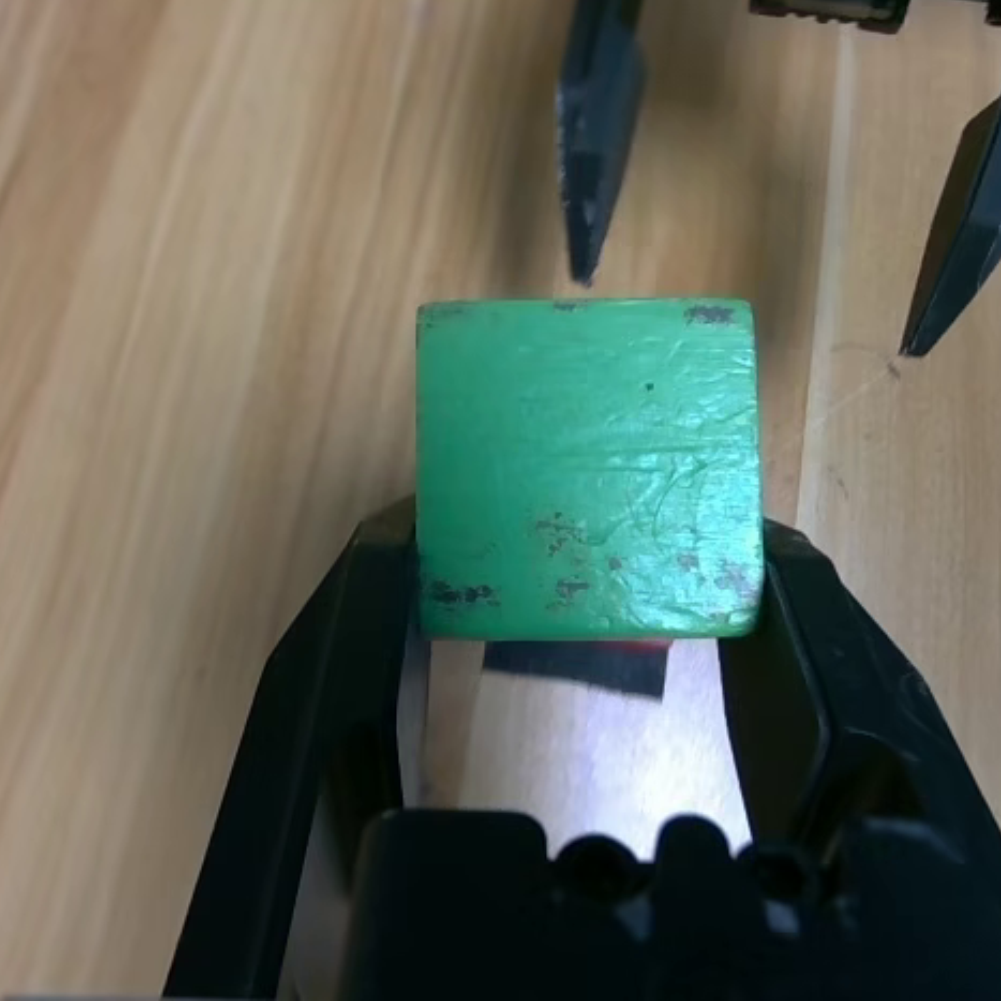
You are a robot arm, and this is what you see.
**How wide do my fingers need to spread to hold the green block located at [592, 470]?**
Around 3.8 centimeters across.

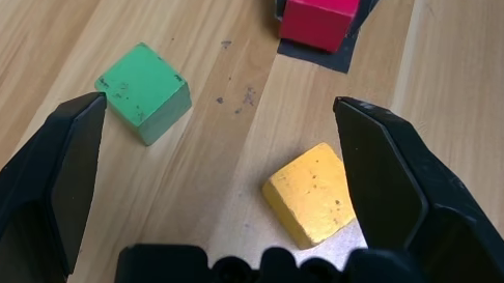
**How wide do my fingers need to spread to hold the small matte muted green cube located at [144, 88]?**
Around 5.3 centimeters across.

